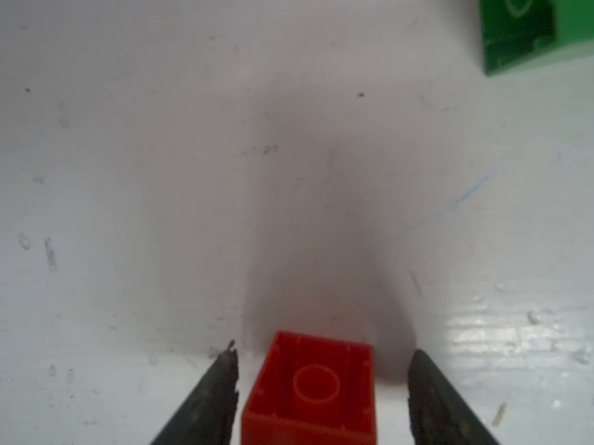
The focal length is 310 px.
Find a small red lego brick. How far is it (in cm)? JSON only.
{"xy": [308, 420], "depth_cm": 7.5}
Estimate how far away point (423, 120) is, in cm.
8.3
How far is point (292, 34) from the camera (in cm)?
8.4
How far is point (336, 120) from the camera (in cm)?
8.7
